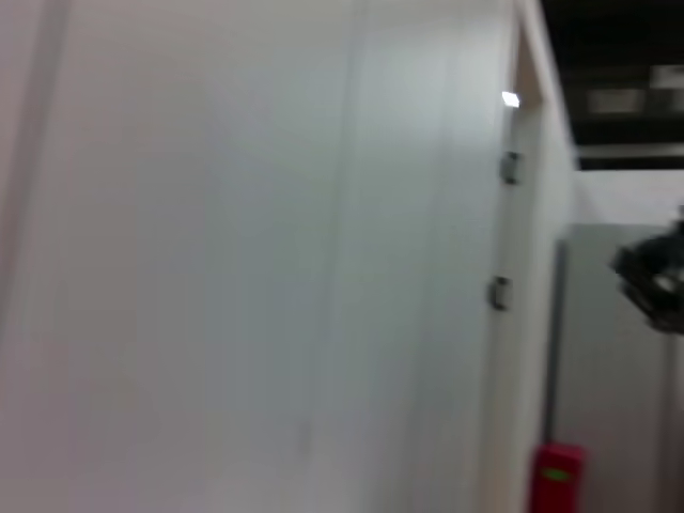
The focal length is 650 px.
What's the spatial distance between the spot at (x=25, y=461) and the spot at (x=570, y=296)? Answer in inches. 78.1 in
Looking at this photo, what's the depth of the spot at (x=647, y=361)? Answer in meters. 2.067 m
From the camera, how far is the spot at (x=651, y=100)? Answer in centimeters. 402.0 cm
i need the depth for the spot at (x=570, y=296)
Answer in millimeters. 2147 mm
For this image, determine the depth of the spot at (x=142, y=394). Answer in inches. 19.6 in
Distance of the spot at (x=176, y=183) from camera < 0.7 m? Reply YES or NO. YES
